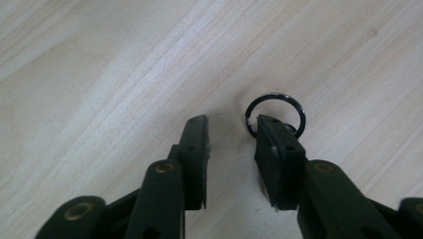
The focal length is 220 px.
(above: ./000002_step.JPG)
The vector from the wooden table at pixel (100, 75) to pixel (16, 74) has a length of 0.039 m.
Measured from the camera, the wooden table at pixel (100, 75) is 0.109 m away.
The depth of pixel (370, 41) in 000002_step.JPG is 0.125 m.
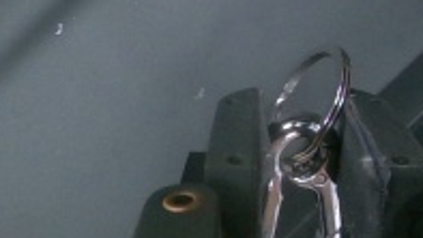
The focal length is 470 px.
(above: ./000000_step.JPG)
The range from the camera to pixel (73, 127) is 0.154 m.
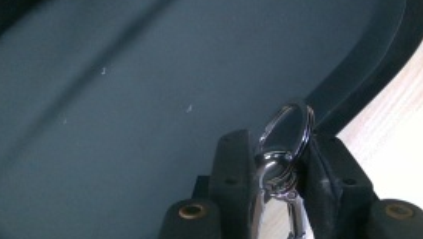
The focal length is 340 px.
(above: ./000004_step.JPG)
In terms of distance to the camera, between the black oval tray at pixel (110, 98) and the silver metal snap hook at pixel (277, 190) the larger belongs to the black oval tray.
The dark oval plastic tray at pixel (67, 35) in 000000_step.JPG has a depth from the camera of 0.151 m.
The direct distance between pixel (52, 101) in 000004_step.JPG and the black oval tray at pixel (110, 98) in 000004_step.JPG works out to 0.028 m.
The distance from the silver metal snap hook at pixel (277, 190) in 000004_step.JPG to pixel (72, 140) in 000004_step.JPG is 0.127 m.
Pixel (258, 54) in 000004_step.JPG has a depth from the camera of 0.186 m.
